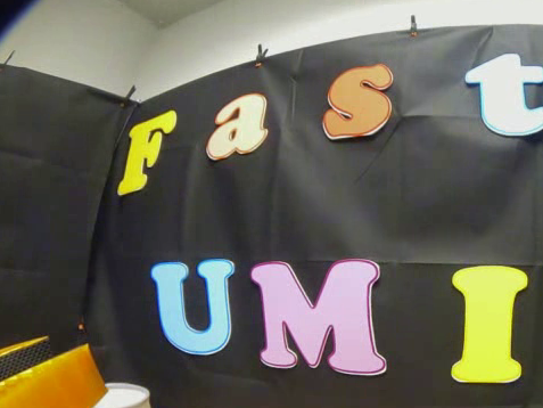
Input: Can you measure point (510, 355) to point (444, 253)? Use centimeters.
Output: The distance is about 34.1 cm.
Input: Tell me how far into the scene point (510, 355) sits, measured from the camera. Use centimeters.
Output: Approximately 65.7 cm.
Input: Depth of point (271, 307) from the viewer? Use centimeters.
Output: Looks like 105.5 cm.
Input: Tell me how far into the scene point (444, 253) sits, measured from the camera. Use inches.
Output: Its depth is about 32.2 in.
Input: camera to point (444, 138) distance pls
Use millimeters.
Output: 899 mm from the camera.
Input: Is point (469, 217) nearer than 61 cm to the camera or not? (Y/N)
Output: N
